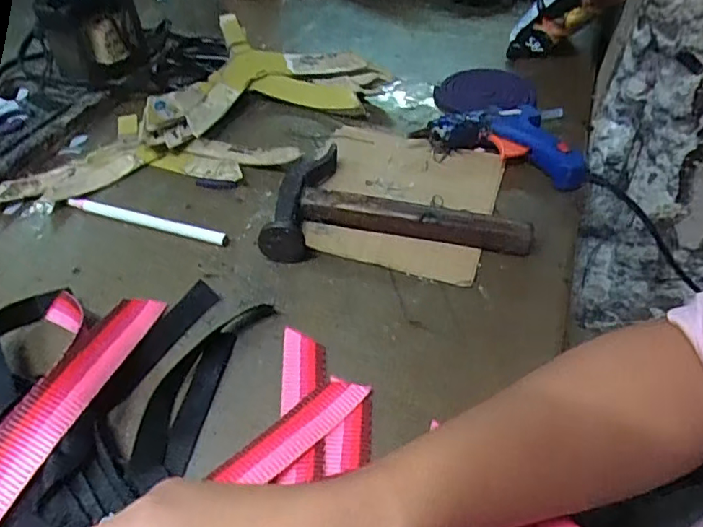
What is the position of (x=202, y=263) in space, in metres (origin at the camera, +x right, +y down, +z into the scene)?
(-0.108, 0.000, 0.397)

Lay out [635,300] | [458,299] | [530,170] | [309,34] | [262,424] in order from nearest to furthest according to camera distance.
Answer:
1. [262,424]
2. [458,299]
3. [530,170]
4. [635,300]
5. [309,34]

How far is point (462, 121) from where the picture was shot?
1.570 feet

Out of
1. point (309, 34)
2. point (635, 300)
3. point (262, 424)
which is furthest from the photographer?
point (309, 34)

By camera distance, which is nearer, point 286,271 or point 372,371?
point 372,371

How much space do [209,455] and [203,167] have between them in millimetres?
266

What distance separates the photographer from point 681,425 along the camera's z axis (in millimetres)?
255

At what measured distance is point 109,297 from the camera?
379 mm

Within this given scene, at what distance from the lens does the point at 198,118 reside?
506mm

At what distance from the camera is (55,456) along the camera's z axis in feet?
0.89

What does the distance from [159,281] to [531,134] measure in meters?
0.33

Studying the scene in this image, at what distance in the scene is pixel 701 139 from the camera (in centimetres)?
39.8

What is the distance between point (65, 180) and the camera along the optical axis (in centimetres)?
46.7

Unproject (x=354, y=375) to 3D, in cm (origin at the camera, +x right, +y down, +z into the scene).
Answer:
(0.2, 6.7, 33.0)

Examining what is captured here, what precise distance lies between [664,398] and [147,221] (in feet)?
1.18

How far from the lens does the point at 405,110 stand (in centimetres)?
53.5

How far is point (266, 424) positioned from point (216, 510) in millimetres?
123

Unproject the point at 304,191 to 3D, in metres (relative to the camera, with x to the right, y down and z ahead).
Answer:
(-0.036, -0.054, 0.414)

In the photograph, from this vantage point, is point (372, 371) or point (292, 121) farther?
point (292, 121)

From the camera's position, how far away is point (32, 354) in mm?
348

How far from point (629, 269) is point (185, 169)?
0.41 metres

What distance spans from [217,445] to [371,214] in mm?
192
